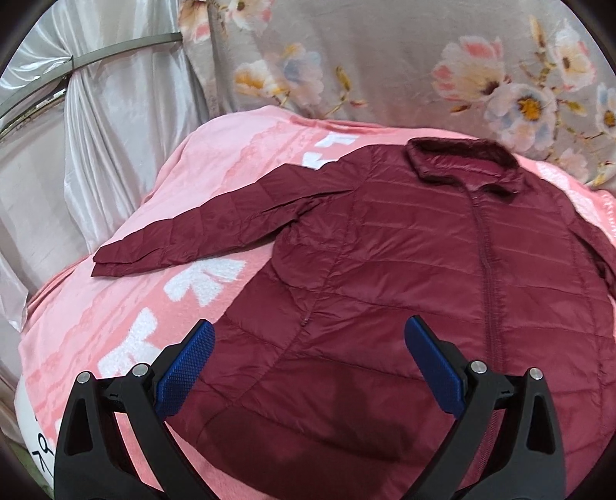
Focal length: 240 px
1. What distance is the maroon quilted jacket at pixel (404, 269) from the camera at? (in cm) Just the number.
22.3
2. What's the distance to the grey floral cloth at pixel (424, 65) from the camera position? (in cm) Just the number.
34.3
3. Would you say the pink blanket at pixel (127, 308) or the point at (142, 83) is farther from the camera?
point at (142, 83)
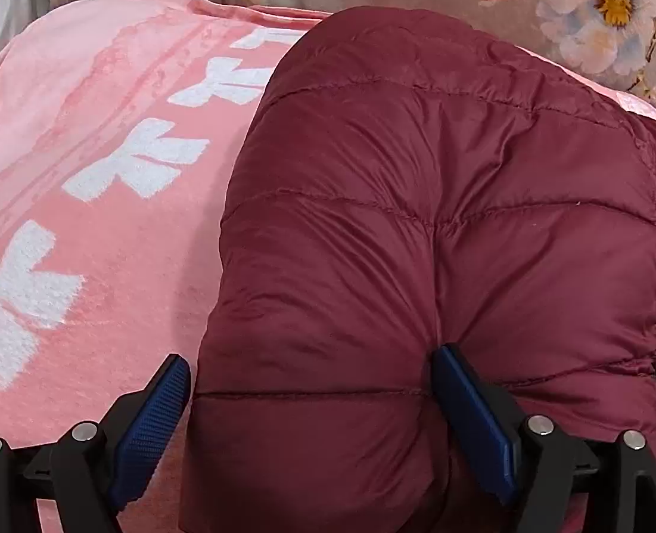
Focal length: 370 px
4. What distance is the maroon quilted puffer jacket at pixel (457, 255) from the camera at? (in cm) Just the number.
11.1
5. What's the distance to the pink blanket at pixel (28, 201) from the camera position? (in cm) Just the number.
21.3
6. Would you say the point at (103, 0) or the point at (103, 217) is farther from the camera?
point at (103, 0)
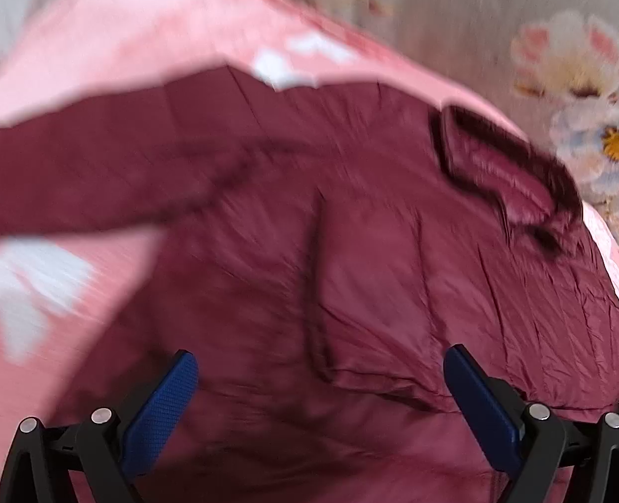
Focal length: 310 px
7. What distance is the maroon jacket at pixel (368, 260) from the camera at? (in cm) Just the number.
18.4
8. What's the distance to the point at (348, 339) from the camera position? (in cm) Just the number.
15.3
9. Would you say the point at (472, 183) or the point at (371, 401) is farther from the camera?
point at (472, 183)
